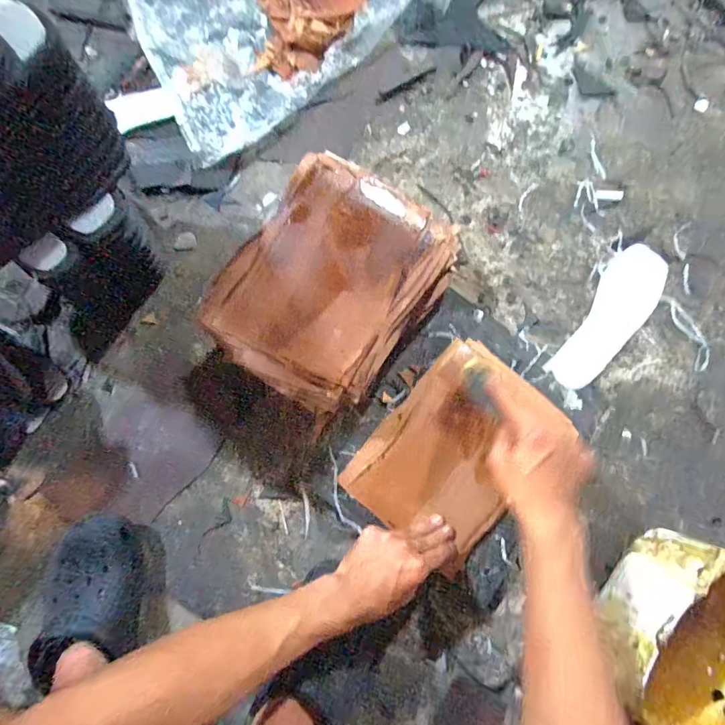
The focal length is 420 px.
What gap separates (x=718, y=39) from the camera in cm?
66.6

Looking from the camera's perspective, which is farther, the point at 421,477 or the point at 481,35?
the point at 481,35

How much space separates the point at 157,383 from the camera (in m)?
0.58

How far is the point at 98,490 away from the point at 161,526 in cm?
10.6

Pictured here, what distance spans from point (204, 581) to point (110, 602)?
102 mm

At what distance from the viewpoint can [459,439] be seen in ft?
1.73

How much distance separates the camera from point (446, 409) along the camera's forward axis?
21.04 inches

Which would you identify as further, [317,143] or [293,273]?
[317,143]

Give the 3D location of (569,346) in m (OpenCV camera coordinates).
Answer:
(0.287, -0.022, 0.579)

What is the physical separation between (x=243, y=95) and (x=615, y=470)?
77.4 cm

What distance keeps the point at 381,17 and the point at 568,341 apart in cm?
57.1

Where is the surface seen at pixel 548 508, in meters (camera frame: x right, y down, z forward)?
(0.168, 0.133, 0.378)

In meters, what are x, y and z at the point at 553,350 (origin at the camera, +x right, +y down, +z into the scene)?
(0.265, -0.017, 0.578)

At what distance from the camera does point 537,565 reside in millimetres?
368

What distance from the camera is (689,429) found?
21.87 inches

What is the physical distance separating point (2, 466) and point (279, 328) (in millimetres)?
470

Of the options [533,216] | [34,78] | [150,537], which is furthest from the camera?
[533,216]

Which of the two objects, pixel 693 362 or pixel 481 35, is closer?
pixel 693 362

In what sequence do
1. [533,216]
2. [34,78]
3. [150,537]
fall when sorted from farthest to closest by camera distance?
1. [533,216]
2. [150,537]
3. [34,78]

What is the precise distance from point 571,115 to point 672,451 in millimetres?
513

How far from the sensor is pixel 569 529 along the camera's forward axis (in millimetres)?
369

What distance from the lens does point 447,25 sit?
65.3 centimetres

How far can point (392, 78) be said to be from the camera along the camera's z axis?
64.5cm
